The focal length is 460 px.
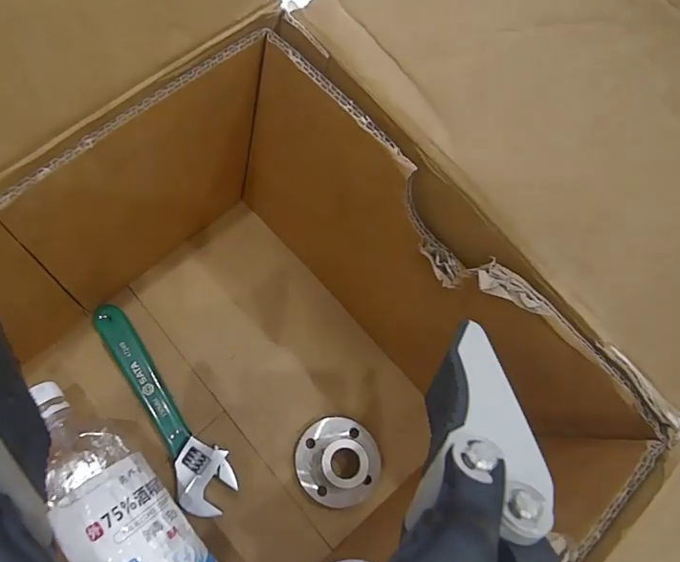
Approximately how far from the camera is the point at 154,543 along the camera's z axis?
0.669ft

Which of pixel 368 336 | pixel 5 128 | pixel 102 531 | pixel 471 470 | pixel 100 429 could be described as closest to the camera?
pixel 471 470

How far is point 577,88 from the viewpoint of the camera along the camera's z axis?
0.638 feet

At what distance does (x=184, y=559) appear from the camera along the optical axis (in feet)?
0.68

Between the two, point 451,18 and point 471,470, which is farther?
point 451,18

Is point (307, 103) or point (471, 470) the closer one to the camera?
point (471, 470)

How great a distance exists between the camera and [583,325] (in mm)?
200

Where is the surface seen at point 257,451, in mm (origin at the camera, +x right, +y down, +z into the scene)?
(-52, 112, 292)

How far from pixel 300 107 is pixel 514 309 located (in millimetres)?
131

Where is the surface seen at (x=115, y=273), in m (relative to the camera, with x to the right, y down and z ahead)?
(-0.140, -0.006, 0.267)

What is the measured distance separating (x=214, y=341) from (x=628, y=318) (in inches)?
8.73

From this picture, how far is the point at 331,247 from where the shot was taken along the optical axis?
0.29 m

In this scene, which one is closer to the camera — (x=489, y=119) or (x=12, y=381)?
(x=12, y=381)

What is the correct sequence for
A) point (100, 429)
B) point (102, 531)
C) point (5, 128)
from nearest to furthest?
point (5, 128)
point (102, 531)
point (100, 429)

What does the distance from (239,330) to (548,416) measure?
0.603 ft

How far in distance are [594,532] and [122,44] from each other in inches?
9.60

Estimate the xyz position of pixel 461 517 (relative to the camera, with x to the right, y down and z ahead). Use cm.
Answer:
(1.8, 3.6, 7.3)

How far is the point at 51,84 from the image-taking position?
144 mm

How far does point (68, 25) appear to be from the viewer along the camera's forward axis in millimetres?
139

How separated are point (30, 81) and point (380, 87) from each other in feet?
0.45

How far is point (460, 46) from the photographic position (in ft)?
0.65

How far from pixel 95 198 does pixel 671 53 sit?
233mm

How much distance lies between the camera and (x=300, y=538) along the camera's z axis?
0.28 m
